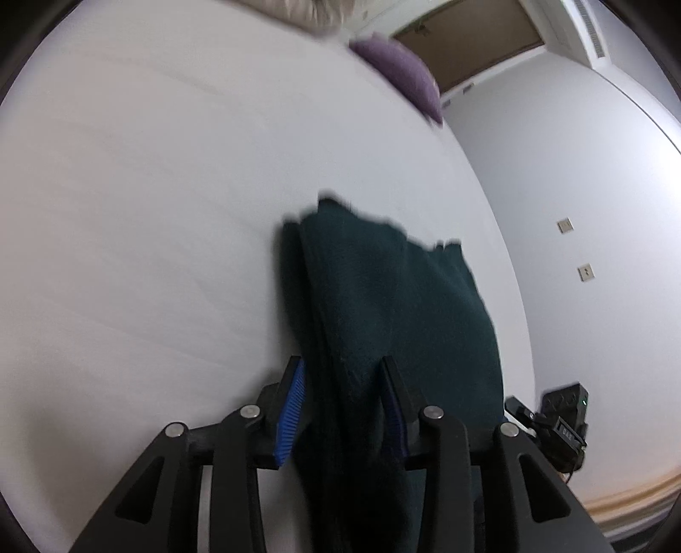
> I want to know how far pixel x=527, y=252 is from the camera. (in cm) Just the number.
123.4
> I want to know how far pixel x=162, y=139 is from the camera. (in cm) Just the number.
11.9
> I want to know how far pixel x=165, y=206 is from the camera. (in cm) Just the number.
11.5
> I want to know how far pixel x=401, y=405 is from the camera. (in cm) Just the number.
8.4
